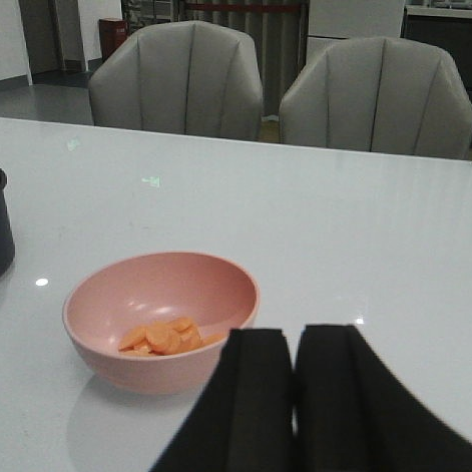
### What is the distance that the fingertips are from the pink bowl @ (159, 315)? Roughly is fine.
Estimated at 0.31 m.

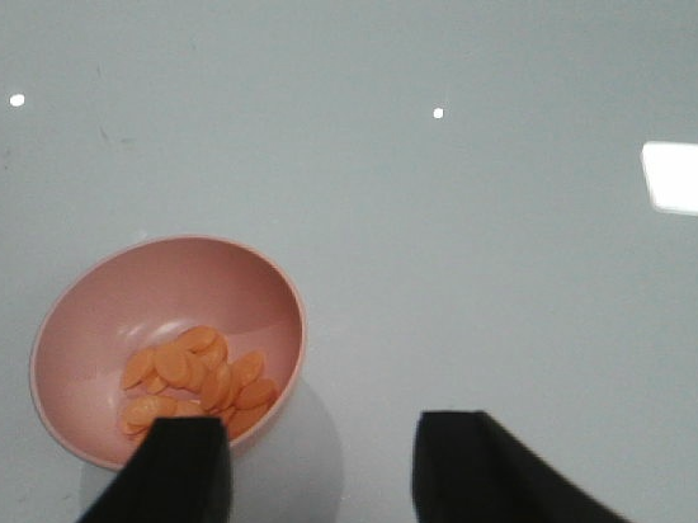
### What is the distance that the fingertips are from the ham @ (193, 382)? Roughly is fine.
Estimated at 0.23 m.

